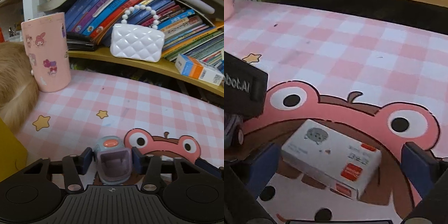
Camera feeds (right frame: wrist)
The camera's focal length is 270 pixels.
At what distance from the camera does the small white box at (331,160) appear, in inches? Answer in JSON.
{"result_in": 5.9}

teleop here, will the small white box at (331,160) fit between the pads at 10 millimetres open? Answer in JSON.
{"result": false}

